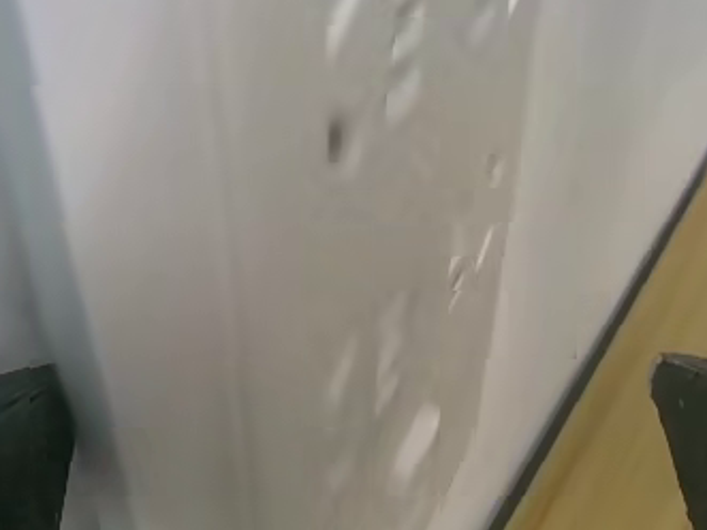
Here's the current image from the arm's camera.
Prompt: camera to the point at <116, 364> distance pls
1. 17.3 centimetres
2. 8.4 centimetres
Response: 2. 8.4 centimetres

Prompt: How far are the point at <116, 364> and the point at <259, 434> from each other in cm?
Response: 2.0 centimetres.

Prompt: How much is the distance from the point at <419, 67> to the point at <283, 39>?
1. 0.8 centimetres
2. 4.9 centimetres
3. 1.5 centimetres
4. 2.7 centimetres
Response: 4. 2.7 centimetres

